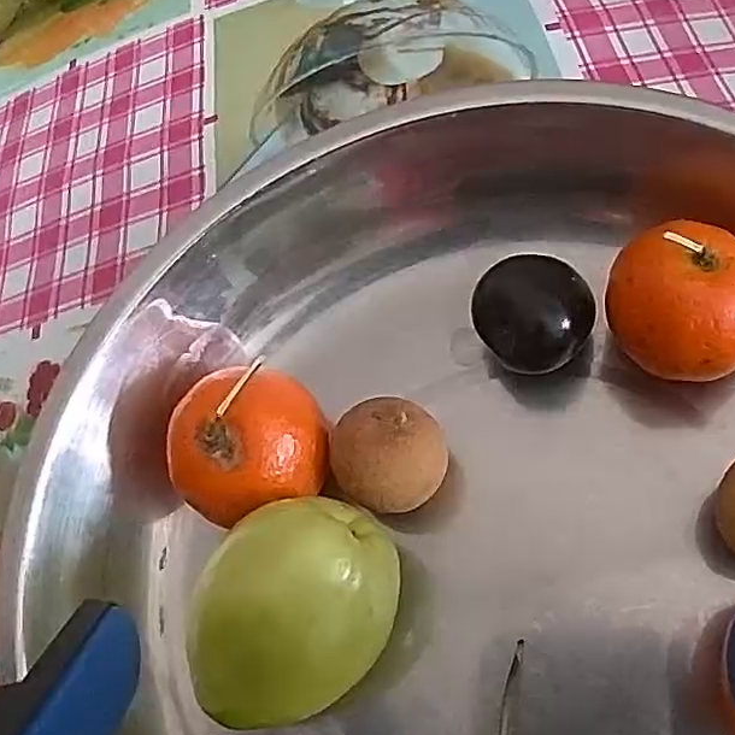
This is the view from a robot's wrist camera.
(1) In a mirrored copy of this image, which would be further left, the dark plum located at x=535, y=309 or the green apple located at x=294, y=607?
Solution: the dark plum
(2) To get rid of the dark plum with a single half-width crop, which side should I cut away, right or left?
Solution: right
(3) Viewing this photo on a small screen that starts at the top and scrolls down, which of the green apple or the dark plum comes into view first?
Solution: the dark plum
